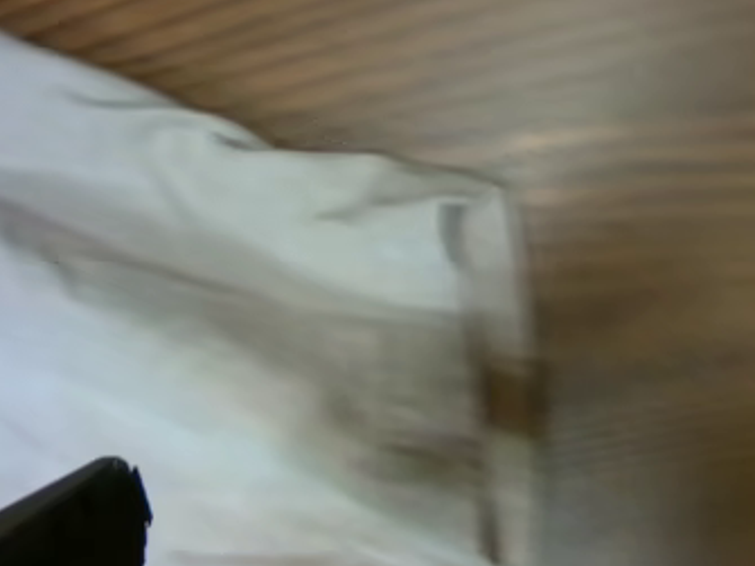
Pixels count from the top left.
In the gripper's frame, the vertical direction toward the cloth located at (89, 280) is down.
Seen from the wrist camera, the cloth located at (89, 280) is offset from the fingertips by 5.3 inches left.
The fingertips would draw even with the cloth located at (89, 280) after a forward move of 5.6 inches.
